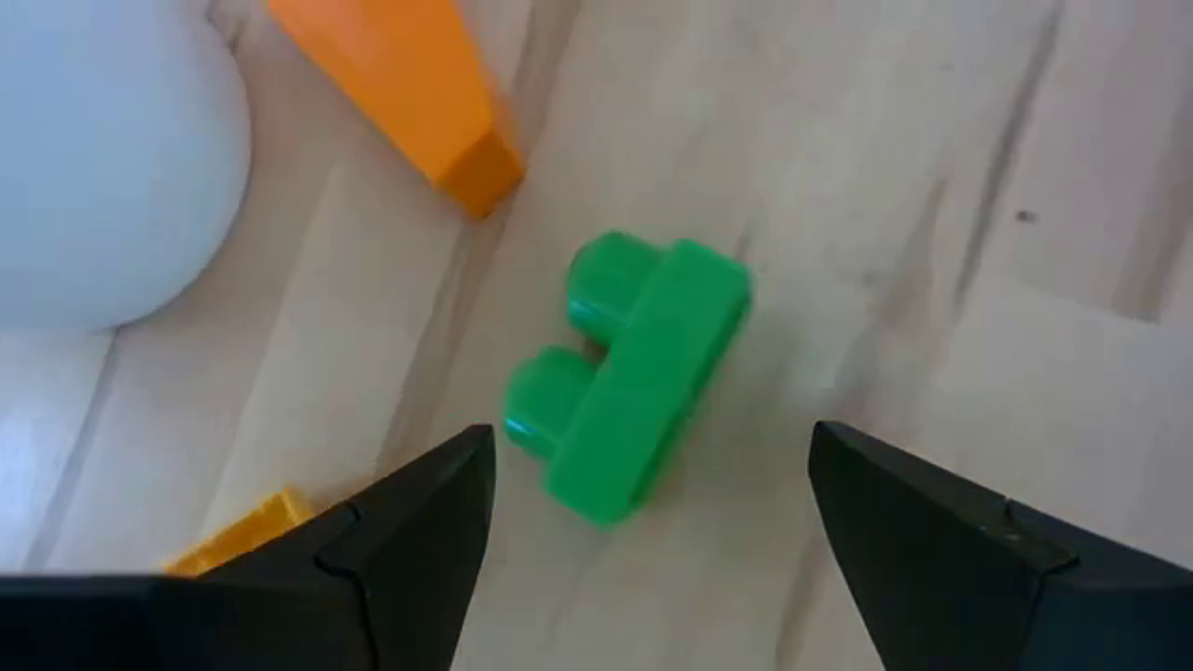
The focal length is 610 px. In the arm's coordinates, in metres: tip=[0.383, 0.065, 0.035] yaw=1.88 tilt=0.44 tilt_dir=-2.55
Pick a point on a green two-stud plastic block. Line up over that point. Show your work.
Green two-stud plastic block: at (657, 299)
Spot straight below the gripper: (661, 438)
Offset right in the image: about 0.000 m
Offset up in the image: about 0.028 m
Image right, in the arm's axes = (cos(yaw), sin(yaw)) = (cos(1.88), sin(1.88)) = (-0.304, 0.953)
Image up, in the arm's axes = (-sin(yaw), cos(yaw)) = (-0.953, -0.304)
Move = offset right * image right + offset up * image up = 0.000 * (-0.304, 0.953) + 0.028 * (-0.953, -0.304) = (-0.027, -0.009) m
Goal = tip + move = (0.383, 0.065) + (-0.027, -0.009) = (0.356, 0.056) m
Length of the move = sqrt((-0.027)^2 + (-0.009)^2) = 0.028 m
Lined up to begin with (within 0.02 m)? 0.028 >= 0.02, so no
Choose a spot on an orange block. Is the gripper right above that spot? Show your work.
Orange block: at (392, 47)
Spot straight below the gripper: (661, 438)
Offset right in the image: about -0.061 m
Offset up in the image: about 0.089 m
Image right, in the arm's axes = (cos(yaw), sin(yaw)) = (cos(1.88), sin(1.88)) = (-0.304, 0.953)
Image up, in the arm's axes = (-sin(yaw), cos(yaw)) = (-0.953, -0.304)
Move = offset right * image right + offset up * image up = -0.061 * (-0.304, 0.953) + 0.089 * (-0.953, -0.304) = (-0.066, -0.085) m
Goal = tip + move = (0.383, 0.065) + (-0.066, -0.085) = (0.317, -0.020) m
Length of the move = sqrt((-0.066)^2 + (-0.085)^2) = 0.108 m
Lined up (within 0.02 m)? 0.108 >= 0.02, so no
